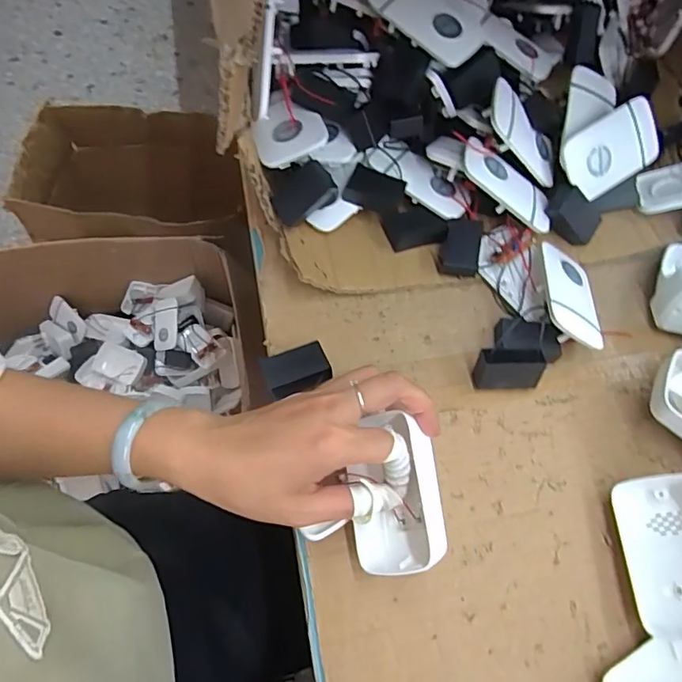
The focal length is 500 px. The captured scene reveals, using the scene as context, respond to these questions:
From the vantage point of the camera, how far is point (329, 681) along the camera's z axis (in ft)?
1.00

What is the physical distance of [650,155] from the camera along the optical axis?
0.45 metres

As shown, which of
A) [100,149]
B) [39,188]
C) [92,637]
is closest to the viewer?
[92,637]

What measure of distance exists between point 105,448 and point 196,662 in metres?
0.25

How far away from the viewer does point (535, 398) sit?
1.302ft

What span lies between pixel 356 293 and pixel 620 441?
9.35 inches

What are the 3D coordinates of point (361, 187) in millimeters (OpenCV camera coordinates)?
(18, -133, 435)

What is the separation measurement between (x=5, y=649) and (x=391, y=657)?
0.21 meters

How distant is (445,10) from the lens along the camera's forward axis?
41.8 centimetres

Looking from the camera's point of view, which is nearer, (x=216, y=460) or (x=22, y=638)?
(x=22, y=638)

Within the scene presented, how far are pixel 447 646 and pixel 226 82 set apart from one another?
1.143ft

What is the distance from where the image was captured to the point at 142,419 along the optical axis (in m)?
0.31

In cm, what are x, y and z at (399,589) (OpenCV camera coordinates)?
(3.9, 16.4, 33.0)

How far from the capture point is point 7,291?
931 mm

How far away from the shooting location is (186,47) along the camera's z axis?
167.7 centimetres

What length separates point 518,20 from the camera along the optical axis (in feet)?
1.75

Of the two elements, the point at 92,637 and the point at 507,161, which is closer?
the point at 92,637

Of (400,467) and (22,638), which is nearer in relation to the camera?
(22,638)

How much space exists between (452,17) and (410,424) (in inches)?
13.16

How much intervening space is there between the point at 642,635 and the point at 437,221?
0.34 metres

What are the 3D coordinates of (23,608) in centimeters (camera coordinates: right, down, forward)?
(-13.5, 11.4, 21.3)

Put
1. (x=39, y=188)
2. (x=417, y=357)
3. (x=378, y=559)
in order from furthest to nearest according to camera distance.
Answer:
(x=39, y=188), (x=417, y=357), (x=378, y=559)

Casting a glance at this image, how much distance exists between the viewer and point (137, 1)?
1800 mm
